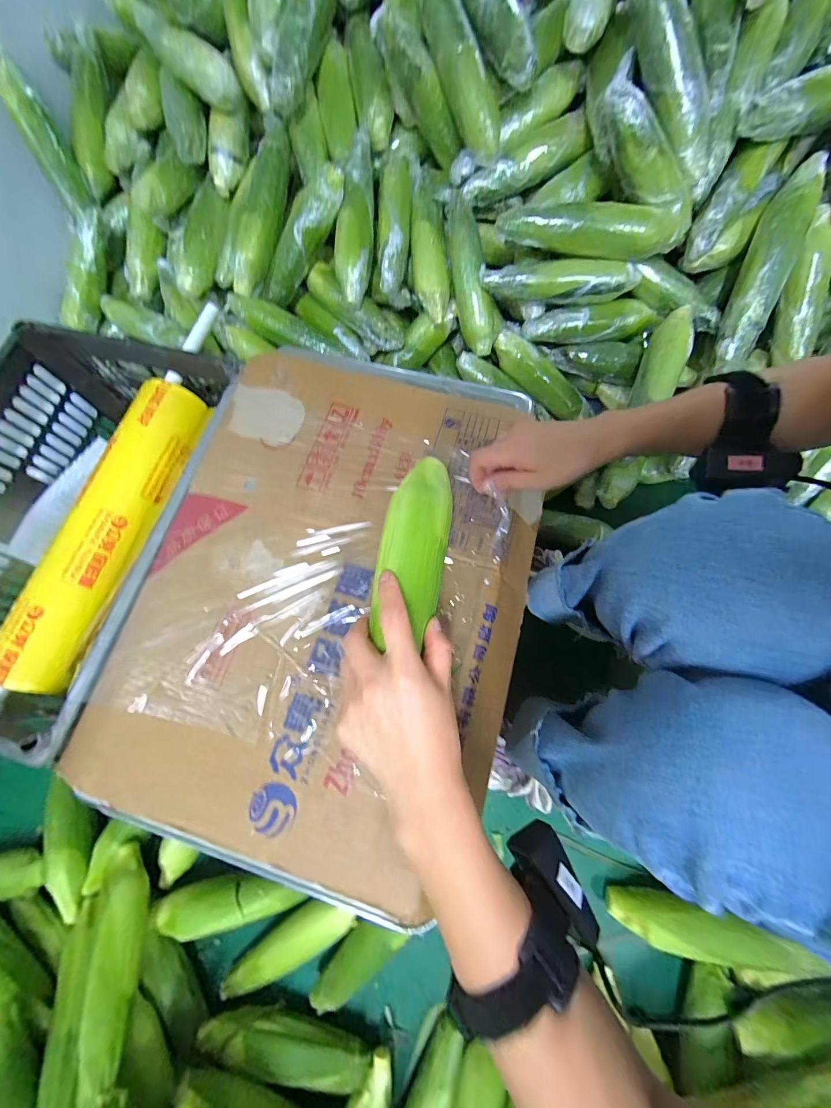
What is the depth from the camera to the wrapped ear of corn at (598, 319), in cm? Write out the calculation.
Edges: (522, 335), (656, 314)
True size across the view ≈ 20.8 cm
Size in pixels = √((656 − 522)² + (335 − 314)²) = 136 px
Focal length ≈ 380 px
Depth = focal length × true size / size in pixels = 380 × 20.8 / 136 = 58.1 cm
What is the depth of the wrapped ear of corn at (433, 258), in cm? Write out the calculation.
Edges: (421, 172), (436, 324)
True size across the view ≈ 23.3 cm
Size in pixels = √((436 − 421)² + (324 − 172)²) = 153 px
Depth = focal length × true size / size in pixels = 380 × 23.3 / 153 = 57.9 cm
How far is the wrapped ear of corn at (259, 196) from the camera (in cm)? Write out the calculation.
Edges: (283, 122), (242, 296)
True size across the view ≈ 26.8 cm
Size in pixels = √((283 − 242)² + (296 − 122)²) = 179 px
Depth = focal length × true size / size in pixels = 380 × 26.8 / 179 = 56.9 cm
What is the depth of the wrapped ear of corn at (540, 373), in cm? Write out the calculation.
Edges: (498, 334), (582, 417)
True size across the view ≈ 19.4 cm
Size in pixels = √((582 − 498)² + (417 − 334)²) = 118 px
Depth = focal length × true size / size in pixels = 380 × 19.4 / 118 = 62.5 cm
